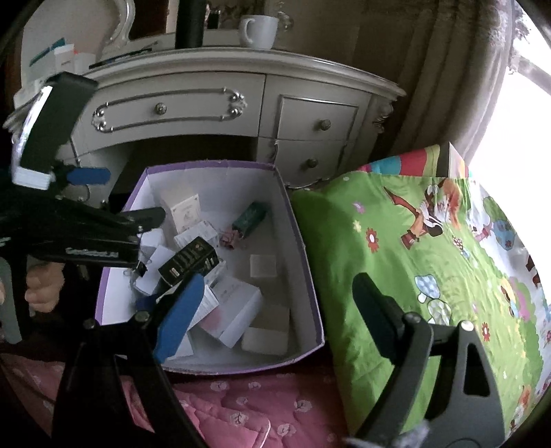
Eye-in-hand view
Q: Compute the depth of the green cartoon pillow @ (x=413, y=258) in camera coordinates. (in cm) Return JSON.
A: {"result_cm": 26.7}
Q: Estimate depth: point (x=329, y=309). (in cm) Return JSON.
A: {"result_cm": 20.9}
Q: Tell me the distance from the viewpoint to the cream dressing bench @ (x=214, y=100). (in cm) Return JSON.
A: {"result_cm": 38.9}
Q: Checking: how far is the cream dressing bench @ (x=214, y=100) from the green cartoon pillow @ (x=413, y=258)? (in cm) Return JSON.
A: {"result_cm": 47.6}
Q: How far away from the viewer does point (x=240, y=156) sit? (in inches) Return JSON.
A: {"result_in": 21.6}
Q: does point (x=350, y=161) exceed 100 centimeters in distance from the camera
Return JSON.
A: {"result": false}
